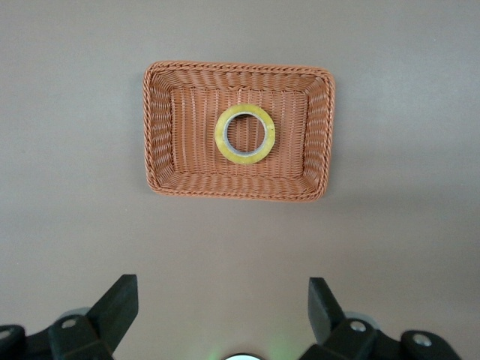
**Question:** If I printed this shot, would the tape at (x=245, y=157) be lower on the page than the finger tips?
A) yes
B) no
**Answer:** B

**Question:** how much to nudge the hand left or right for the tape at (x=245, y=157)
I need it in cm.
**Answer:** right: 1.6 cm

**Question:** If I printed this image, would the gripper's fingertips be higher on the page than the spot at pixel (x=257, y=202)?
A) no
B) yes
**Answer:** A

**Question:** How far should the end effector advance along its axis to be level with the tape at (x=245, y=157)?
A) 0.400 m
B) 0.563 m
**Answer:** A

